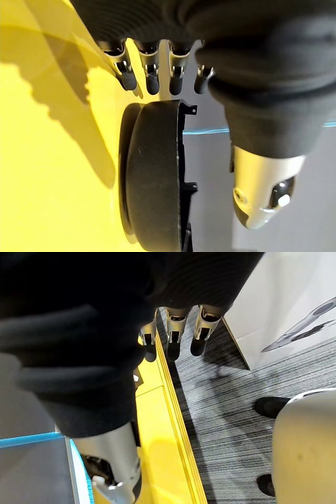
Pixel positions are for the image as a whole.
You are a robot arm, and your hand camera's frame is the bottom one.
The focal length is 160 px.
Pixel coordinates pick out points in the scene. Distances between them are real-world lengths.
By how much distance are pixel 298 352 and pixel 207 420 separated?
36.1 cm

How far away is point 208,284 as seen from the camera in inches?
2.57

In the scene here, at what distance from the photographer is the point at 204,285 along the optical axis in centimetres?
6.5

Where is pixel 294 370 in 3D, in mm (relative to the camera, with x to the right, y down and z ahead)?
(397, -41, 473)

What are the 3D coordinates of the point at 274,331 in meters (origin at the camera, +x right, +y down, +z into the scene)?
(0.189, -0.087, 0.267)

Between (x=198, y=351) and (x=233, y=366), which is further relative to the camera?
(x=233, y=366)

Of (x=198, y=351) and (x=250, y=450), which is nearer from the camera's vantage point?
(x=198, y=351)

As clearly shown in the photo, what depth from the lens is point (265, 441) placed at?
1.667ft

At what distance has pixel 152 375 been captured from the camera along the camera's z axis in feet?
1.672

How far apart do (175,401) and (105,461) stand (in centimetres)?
44.2

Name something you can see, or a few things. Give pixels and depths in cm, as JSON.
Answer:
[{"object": "grey carpet floor", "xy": [225, 409], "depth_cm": 57.7}]

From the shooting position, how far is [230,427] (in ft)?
1.859

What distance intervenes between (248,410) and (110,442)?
0.570m

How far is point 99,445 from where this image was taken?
67 millimetres

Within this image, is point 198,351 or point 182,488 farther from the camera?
point 182,488

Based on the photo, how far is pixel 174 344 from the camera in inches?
6.61

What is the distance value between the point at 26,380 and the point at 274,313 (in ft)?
0.875

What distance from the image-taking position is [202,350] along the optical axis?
16.2cm
